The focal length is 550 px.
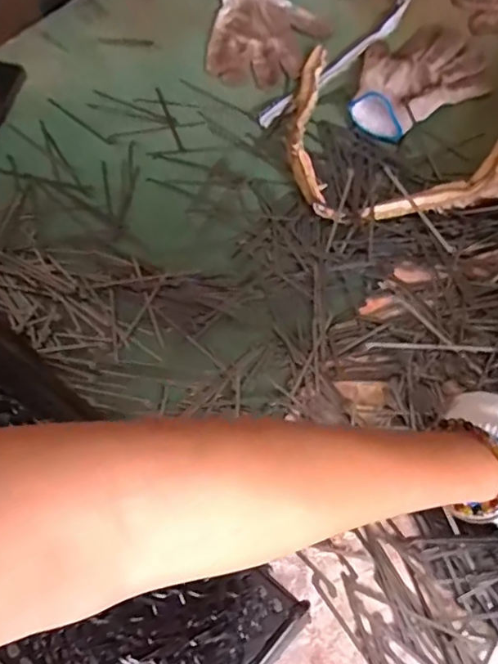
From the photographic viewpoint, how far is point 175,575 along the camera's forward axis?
22.6cm

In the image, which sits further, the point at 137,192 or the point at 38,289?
the point at 137,192

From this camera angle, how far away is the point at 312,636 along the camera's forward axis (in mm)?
385

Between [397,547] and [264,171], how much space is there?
42.3 cm

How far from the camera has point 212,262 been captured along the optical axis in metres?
0.573

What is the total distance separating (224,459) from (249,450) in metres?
0.012

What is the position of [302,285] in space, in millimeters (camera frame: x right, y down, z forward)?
(54, -42, 550)

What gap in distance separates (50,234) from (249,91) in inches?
11.52

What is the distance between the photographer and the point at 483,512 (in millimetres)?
304

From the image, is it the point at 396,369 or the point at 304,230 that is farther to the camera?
the point at 304,230

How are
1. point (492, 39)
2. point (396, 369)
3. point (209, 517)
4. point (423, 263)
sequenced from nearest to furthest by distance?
point (209, 517)
point (396, 369)
point (423, 263)
point (492, 39)

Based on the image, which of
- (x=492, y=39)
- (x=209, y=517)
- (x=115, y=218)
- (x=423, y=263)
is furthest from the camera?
(x=492, y=39)

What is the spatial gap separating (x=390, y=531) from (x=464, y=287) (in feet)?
0.823

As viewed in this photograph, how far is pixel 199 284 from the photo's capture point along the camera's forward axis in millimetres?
560

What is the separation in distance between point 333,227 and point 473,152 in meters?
0.196

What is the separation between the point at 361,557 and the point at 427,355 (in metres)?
0.193

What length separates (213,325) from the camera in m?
0.533

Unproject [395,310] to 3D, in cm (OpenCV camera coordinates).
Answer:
(14.2, -1.9, 53.0)

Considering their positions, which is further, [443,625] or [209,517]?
[443,625]

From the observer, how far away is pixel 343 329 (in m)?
0.521

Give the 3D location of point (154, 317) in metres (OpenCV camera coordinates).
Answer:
(-0.089, -0.010, 0.544)

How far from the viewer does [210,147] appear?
0.661 metres

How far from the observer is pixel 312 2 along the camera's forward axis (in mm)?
775
